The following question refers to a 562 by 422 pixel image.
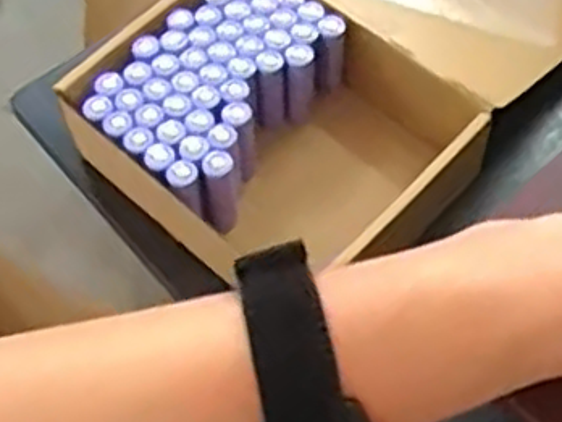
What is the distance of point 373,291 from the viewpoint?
0.264m

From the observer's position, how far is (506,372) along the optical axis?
10.50 inches

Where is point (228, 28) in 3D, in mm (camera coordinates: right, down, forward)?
(-27, -92, 477)

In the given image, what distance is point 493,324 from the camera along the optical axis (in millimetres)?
257

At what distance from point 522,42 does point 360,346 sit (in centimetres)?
27.2

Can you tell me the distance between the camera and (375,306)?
0.261 m

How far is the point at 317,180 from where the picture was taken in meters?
0.506

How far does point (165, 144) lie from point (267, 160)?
0.084 m

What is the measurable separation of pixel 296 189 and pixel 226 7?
0.340ft

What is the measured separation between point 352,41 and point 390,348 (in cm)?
25.2

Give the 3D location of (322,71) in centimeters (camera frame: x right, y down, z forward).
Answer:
(2.1, -7.2, 48.8)

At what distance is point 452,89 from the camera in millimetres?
452

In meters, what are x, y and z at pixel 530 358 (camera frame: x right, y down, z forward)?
(0.068, 0.040, 0.264)

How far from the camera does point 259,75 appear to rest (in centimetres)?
46.7

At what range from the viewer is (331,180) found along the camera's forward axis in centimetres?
50.2

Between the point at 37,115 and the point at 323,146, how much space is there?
0.158 m

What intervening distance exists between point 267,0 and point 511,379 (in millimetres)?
273

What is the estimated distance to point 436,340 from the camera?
25.8 centimetres
